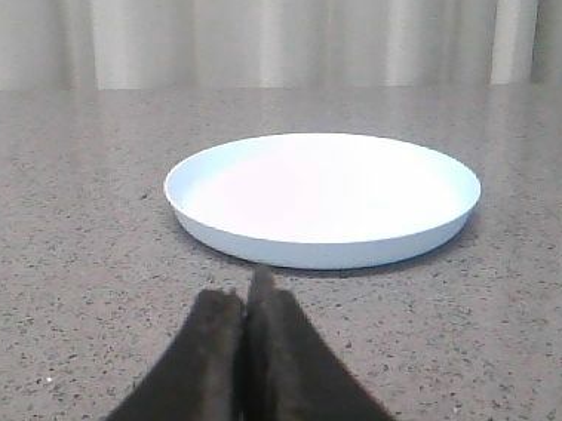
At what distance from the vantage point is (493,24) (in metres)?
0.753

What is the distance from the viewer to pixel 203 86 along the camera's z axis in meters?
0.769

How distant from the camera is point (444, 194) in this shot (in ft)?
1.462

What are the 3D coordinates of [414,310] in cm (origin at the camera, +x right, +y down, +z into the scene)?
(6.0, 4.5, 33.4)

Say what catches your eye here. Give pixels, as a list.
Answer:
- plate (322, 236)

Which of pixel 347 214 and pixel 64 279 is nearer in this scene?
pixel 64 279

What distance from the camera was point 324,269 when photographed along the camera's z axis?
367mm

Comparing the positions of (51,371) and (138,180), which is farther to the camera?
(138,180)

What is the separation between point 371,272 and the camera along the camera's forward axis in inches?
14.52

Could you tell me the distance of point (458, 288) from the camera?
0.353 m

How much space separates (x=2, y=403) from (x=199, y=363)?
8.12 inches

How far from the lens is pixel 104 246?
15.54 inches

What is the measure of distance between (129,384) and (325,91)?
20.07 inches

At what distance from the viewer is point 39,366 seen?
29.2 cm

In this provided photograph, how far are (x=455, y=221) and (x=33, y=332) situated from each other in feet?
0.700

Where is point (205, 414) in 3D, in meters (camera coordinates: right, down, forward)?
(-0.008, 0.022, 0.080)

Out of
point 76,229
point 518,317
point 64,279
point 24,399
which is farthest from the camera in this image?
point 76,229

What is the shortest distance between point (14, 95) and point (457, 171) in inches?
19.25
